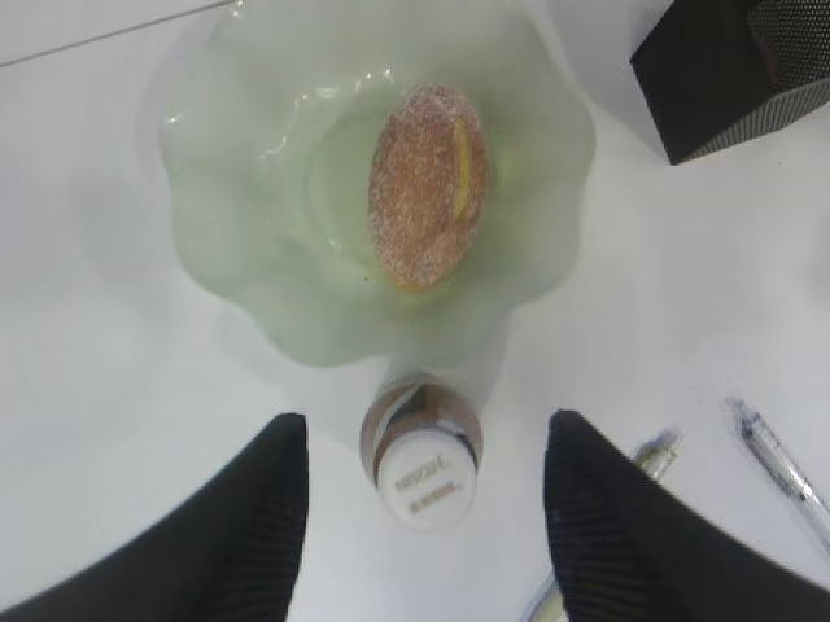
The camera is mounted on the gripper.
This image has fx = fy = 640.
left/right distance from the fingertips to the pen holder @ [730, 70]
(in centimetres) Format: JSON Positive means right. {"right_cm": 14.2}
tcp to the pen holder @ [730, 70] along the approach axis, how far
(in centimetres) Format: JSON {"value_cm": 21.3}
